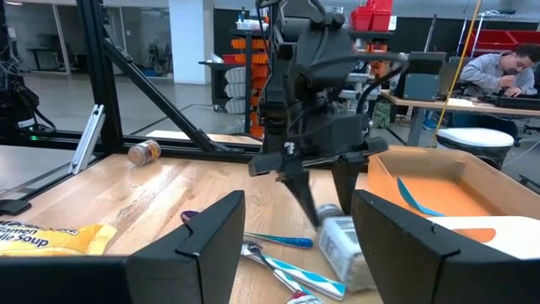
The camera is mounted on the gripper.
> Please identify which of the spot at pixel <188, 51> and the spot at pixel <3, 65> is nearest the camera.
Of the two, the spot at pixel <188, 51> and the spot at pixel <3, 65>, the one nearest the camera is the spot at pixel <3, 65>.
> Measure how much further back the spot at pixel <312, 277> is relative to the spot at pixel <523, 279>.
From the viewpoint, the spot at pixel <312, 277> is farther than the spot at pixel <523, 279> by approximately 24.3 centimetres.
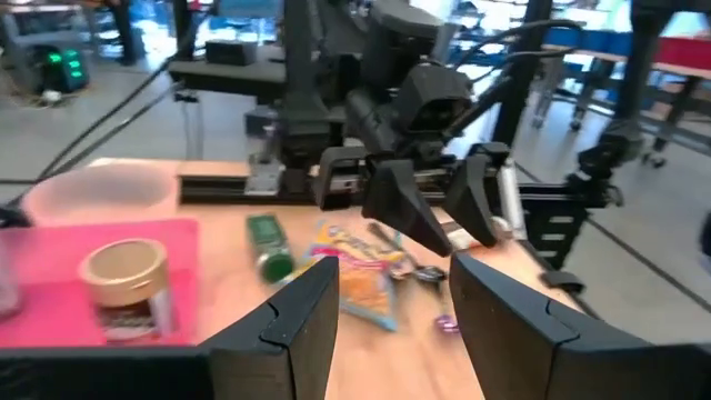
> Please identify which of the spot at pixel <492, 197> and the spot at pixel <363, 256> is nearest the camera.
Of the two, the spot at pixel <492, 197> and the spot at pixel <363, 256>, the one nearest the camera is the spot at pixel <363, 256>.
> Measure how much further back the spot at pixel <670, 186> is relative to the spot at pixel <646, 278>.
From the viewpoint, the spot at pixel <670, 186> is farther than the spot at pixel <646, 278> by approximately 131.5 centimetres.
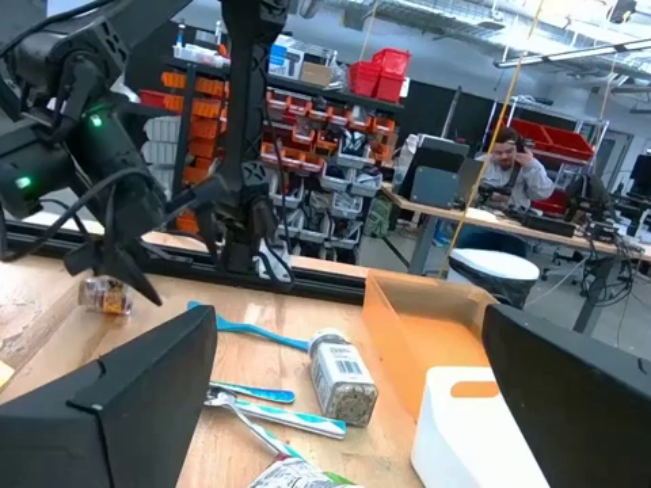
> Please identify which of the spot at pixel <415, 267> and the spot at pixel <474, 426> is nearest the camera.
Of the two, the spot at pixel <415, 267> and the spot at pixel <474, 426>, the one nearest the camera is the spot at pixel <474, 426>.
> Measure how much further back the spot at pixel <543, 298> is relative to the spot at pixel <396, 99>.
From the viewpoint, the spot at pixel <543, 298> is farther than the spot at pixel <396, 99> by approximately 139.3 centimetres.
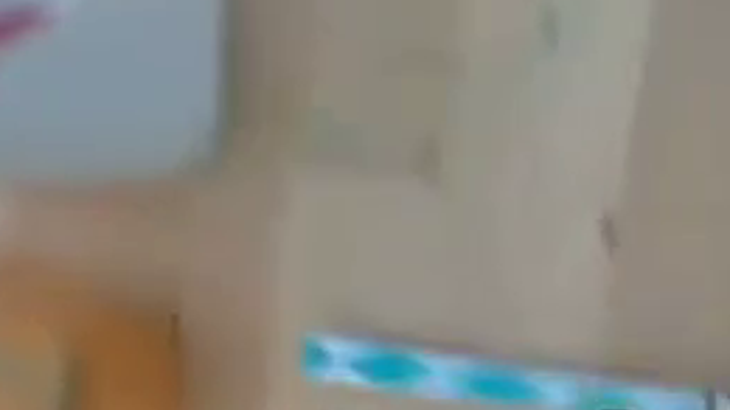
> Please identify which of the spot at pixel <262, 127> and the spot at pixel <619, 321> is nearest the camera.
Of the two, the spot at pixel <262, 127> and the spot at pixel <619, 321>, the one nearest the camera is the spot at pixel <619, 321>.
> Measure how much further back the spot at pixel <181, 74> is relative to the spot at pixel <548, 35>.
From the viewpoint, the spot at pixel <181, 74> is farther than the spot at pixel <548, 35> by approximately 4.8 centimetres.
